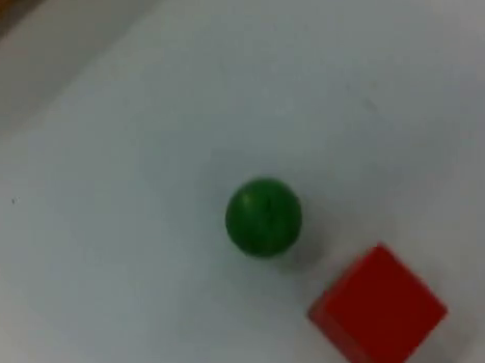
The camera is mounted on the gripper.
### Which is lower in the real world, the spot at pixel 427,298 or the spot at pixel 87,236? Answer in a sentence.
Of the spot at pixel 427,298 and the spot at pixel 87,236, the spot at pixel 87,236 is lower.

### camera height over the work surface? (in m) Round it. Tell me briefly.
The lens's height over the work surface is 0.37 meters.

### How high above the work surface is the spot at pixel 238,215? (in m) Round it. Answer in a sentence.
The spot at pixel 238,215 is 0.03 meters above the work surface.

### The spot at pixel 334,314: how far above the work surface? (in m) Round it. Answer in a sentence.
Relative to the work surface, the height of the spot at pixel 334,314 is 0.05 meters.

